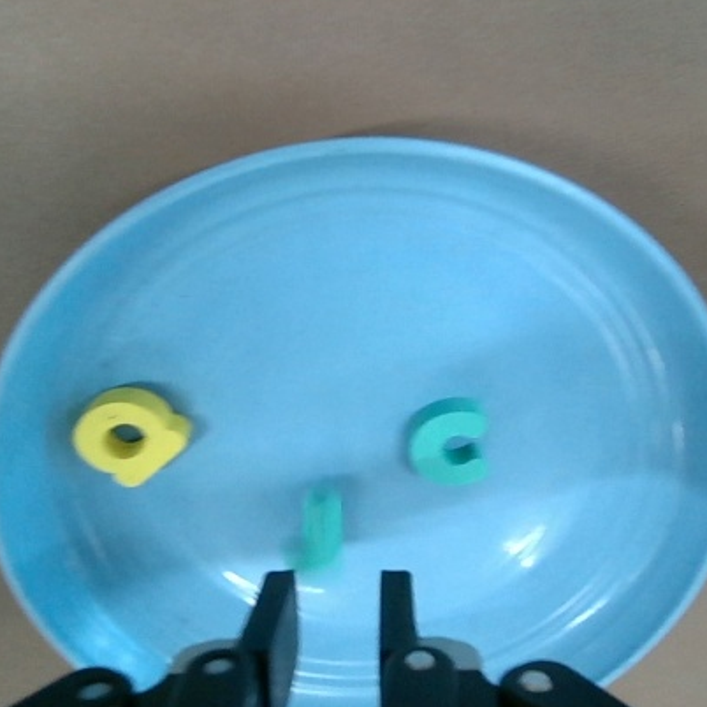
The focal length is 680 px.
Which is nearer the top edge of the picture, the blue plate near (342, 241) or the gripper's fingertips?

The blue plate near (342, 241).

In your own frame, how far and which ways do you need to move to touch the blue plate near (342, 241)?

Right: 1 mm / up: 89 mm / forward: 10 mm.

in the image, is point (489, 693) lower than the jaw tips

Yes.

